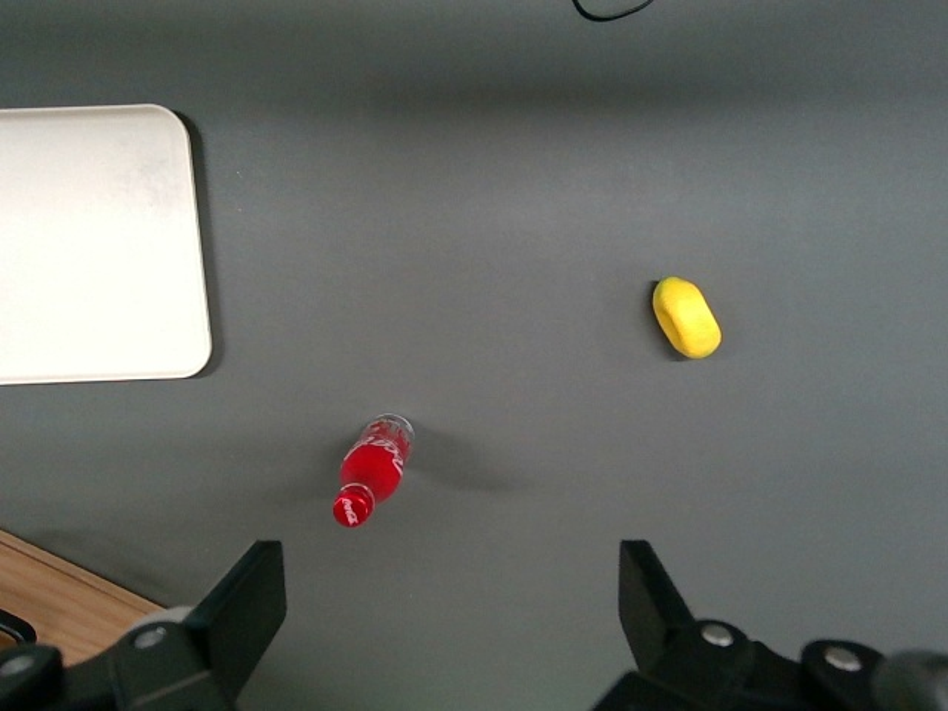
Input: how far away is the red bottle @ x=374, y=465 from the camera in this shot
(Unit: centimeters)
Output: Somewhere near 47.6 cm.
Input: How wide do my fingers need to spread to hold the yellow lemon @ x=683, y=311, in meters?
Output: It's about 0.048 m across.
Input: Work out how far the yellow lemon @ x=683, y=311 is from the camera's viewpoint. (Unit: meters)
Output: About 0.540 m.
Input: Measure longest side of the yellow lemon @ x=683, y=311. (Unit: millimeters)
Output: 87 mm.
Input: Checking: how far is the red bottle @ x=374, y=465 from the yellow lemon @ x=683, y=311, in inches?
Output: 12.5 in
